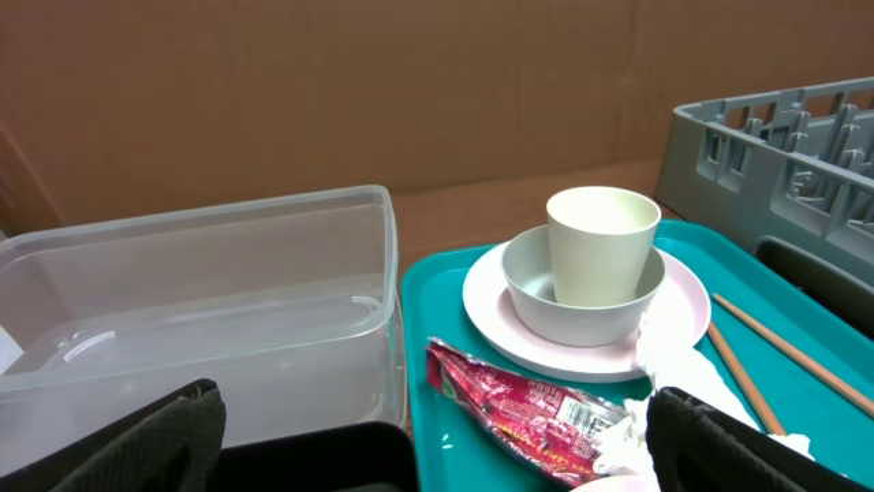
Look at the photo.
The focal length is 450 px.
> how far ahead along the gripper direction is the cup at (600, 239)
It's 19.6 cm.
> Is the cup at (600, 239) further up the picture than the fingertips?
Yes.
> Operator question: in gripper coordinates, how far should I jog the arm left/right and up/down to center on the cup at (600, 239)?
The gripper should go 10.8 cm to the right and 5.3 cm down.
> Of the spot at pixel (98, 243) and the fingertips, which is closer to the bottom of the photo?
The fingertips are closer to the bottom edge than the spot at pixel (98, 243).
